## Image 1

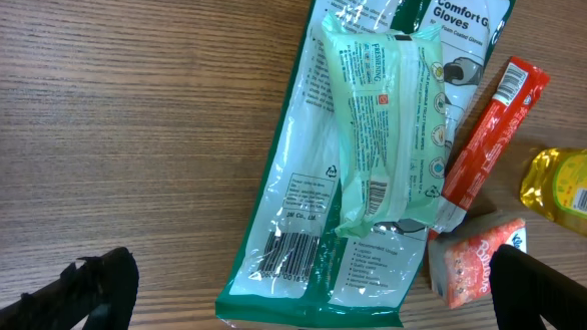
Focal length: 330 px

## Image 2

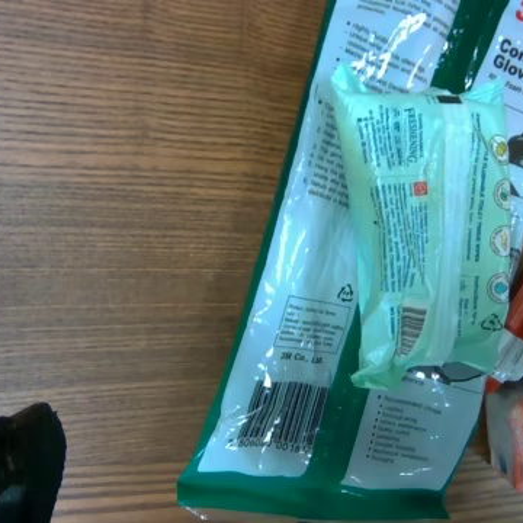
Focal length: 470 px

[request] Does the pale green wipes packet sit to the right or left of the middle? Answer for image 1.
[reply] right
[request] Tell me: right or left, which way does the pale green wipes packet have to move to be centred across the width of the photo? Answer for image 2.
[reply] left
